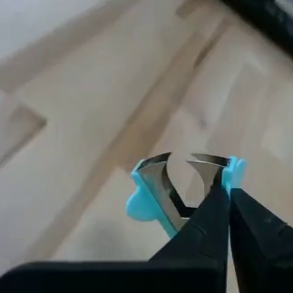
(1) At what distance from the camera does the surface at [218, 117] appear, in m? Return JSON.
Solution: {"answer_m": 0.241}
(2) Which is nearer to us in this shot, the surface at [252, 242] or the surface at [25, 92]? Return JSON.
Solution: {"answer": "surface at [252, 242]"}
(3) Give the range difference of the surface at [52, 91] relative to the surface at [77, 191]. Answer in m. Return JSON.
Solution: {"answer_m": 0.026}
